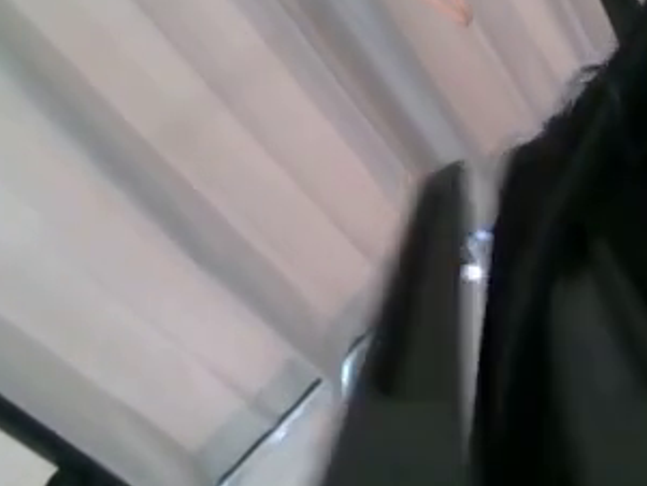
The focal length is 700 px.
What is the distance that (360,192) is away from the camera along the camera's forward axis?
1.567 m

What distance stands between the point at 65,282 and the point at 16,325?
11.2 cm

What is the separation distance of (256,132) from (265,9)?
0.237 metres

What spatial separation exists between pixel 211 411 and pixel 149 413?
13.3cm

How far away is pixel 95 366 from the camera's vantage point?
1.454 m

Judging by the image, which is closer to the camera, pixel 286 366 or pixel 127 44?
pixel 127 44

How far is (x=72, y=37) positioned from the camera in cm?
119.7

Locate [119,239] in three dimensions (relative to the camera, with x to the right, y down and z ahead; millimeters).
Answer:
(-370, -8, 1362)

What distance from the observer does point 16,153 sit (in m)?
1.233

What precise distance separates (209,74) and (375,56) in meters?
0.341

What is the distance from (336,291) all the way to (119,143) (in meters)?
0.594

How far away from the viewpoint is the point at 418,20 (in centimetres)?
145.3

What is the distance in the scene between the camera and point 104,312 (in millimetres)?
1415

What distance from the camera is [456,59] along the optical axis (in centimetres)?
152.9

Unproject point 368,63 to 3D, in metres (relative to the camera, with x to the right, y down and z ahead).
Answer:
(0.095, -0.372, 1.431)

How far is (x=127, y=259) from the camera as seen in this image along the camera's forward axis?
138.7 centimetres

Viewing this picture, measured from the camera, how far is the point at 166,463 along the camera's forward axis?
5.088 ft

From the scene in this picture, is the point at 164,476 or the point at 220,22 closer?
the point at 220,22

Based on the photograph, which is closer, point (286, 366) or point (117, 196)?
point (117, 196)

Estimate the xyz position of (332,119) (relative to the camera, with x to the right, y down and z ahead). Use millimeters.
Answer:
(21, -258, 1459)

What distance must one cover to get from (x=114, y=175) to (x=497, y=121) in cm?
87.6
